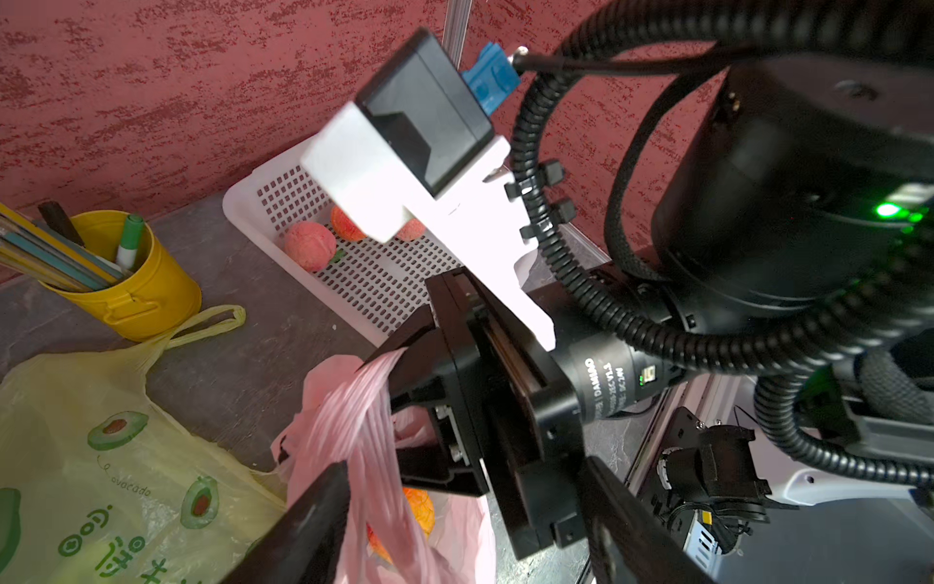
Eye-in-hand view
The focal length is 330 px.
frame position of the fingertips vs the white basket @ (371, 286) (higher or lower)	lower
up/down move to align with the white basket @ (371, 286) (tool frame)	down by 13.3 cm
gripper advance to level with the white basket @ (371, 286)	38.2 cm
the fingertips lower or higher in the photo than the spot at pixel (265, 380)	lower
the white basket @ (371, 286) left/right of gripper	left
